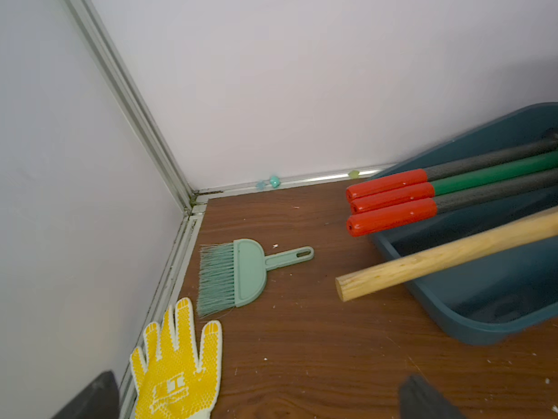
Measuring each object's horizontal distance from the right edge of the image, which is closer, the yellow glove or the handle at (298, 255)?
[a] the handle
[b] the yellow glove
=> [a]
Which half of the photo, left or right, would you crop off to keep the yellow glove?
[a] left
[b] right
=> [b]
If the photo were read like a map with north at the top, which of the yellow glove or the handle would be further north?
[a] the yellow glove
[b] the handle
=> [b]
